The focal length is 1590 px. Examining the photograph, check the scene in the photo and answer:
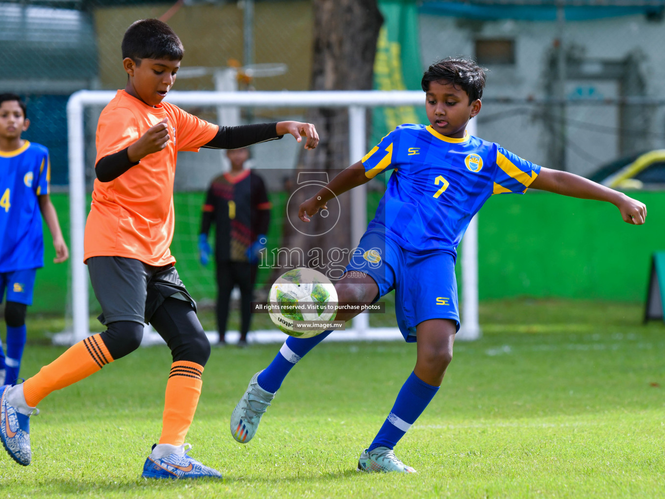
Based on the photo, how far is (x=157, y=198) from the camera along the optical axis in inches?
249

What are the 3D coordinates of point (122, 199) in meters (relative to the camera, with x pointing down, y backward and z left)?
(-0.20, -6.20, 0.82)

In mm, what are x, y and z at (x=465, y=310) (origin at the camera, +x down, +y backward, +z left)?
(615, -16123, -1348)

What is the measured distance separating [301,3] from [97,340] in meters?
22.1

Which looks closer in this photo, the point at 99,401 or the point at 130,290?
the point at 130,290

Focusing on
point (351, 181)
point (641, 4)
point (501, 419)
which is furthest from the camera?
point (641, 4)

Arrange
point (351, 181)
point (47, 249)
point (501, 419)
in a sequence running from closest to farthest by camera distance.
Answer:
point (351, 181)
point (501, 419)
point (47, 249)

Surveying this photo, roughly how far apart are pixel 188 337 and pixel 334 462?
897 mm

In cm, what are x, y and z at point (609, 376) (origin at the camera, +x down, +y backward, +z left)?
(94, -1186, -206)

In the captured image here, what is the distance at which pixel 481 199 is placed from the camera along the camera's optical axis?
271 inches

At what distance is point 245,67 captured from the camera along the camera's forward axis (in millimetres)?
23380

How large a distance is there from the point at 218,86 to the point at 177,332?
14.4 m

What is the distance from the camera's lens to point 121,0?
2664cm

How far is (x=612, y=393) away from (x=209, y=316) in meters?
9.39

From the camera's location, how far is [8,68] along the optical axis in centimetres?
2484

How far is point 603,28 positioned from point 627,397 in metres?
23.8

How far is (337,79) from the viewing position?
1956cm

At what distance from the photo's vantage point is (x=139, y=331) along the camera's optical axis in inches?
238

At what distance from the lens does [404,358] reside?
45.6 ft

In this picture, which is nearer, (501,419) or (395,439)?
(395,439)

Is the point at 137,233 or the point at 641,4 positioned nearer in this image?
the point at 137,233

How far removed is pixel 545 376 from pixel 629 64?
2178cm

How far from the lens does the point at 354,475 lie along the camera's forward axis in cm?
625
